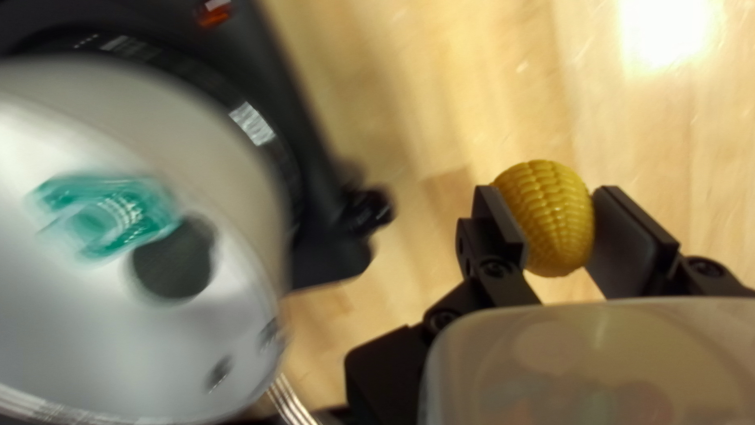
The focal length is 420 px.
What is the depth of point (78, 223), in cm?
21.9
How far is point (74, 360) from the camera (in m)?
0.23
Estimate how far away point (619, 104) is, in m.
0.26
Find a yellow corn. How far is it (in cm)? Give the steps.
Pixel: (551, 213)
Edges: (528, 161), (574, 270)
Apparent size = sqrt((574 - 528)^2 + (270 - 161)^2) = 118 px
Actual size: about 4.4 cm
Distance from the camera = focal length * actual size / apparent size = 420 * 4.4 / 118 = 15.7 cm
